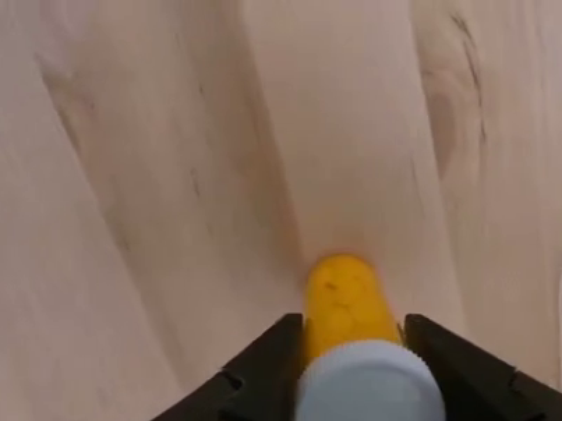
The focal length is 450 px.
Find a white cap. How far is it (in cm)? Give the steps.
Position in the image: (370, 416)
Edge pixels: (296, 411), (444, 411)
Size in pixels = 444 - 296 = 148 px
Real size ≈ 2.6 cm
Distance = focal length * real size / size in pixels = 450 * 2.6 / 148 = 7.9 cm
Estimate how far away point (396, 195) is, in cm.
12.6
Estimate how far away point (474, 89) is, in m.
0.119
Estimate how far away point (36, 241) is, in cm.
11.9
